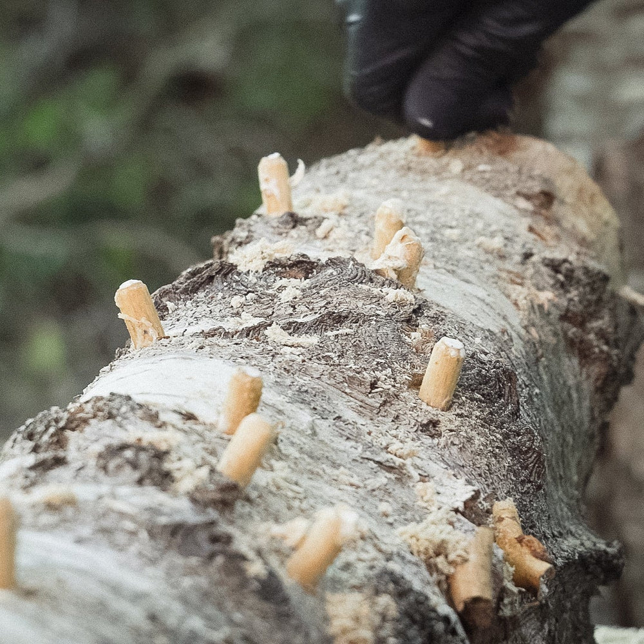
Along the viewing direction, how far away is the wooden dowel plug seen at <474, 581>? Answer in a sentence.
The image puts the wooden dowel plug seen at <474, 581> at a depth of 24 cm.
